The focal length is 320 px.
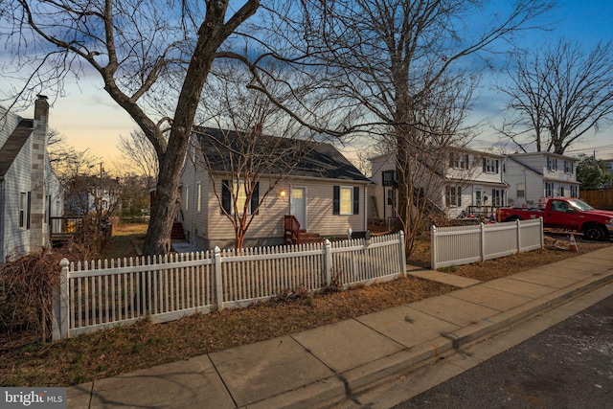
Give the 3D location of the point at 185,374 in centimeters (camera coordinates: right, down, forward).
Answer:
(-132, 184, 347)

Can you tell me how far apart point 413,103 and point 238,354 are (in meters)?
6.36

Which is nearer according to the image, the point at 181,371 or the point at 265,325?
the point at 181,371

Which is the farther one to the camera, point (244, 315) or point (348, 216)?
point (348, 216)

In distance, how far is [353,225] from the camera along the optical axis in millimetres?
15703

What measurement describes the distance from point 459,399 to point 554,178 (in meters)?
34.7

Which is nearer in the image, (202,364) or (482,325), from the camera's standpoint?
(202,364)

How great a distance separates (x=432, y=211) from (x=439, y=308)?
353 inches

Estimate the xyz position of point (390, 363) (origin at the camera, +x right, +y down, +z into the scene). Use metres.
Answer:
(0.98, 1.87, 3.75)

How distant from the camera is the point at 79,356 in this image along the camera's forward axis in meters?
3.80

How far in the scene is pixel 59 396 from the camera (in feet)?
10.2

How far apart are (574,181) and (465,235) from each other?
33.4 metres

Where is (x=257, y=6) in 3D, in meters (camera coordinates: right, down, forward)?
(-0.81, -3.25, 5.23)

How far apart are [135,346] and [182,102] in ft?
12.0

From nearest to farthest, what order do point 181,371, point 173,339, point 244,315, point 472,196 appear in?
point 181,371 → point 173,339 → point 244,315 → point 472,196

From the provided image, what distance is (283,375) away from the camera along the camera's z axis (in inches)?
136

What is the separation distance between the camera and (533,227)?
11.9 m

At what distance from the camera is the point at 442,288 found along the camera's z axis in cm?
693

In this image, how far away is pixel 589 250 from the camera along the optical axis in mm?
11625

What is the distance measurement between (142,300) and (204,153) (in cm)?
720

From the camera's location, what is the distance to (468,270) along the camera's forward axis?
865cm

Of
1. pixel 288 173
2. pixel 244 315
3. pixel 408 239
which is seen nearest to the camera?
pixel 244 315

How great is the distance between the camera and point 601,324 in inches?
204
